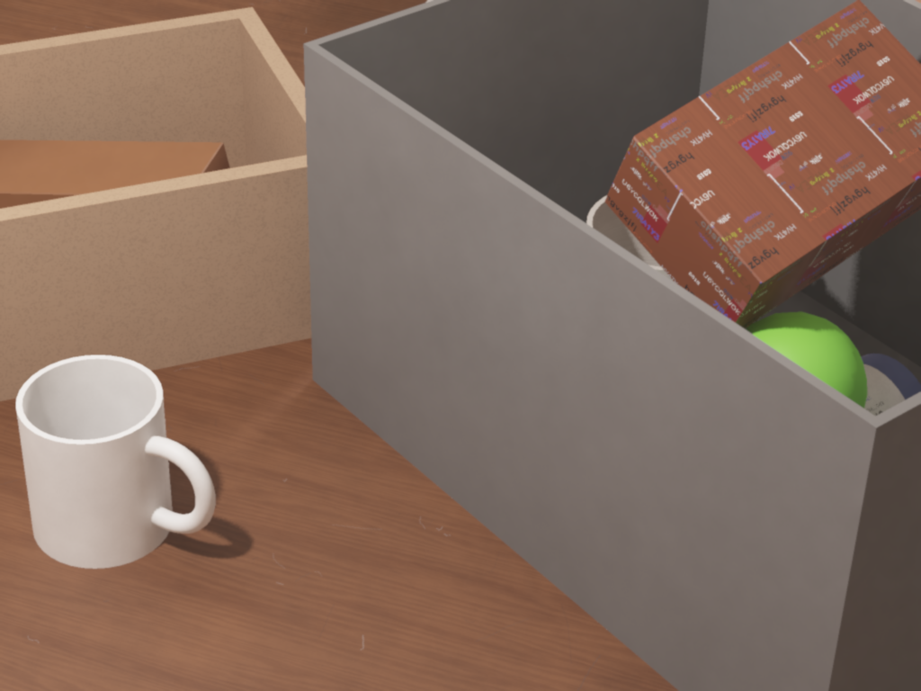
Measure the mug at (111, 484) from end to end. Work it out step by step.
Actual size: about 11.0 cm
Endpoints: (53, 363), (144, 554)
Size in the image = sqrt((144 - 53)^2 + (554 - 363)^2) = 212 px
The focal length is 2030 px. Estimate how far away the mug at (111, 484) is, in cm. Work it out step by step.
Distance from the camera = focal length * actual size / size in the image = 2030 * 11.0 / 212 = 105.3 cm
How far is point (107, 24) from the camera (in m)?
1.540
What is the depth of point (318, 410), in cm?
116.3
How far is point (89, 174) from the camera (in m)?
1.203
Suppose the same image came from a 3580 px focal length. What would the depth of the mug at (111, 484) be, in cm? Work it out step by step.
Distance from the camera = focal length * actual size / size in the image = 3580 * 11.0 / 212 = 185.8 cm
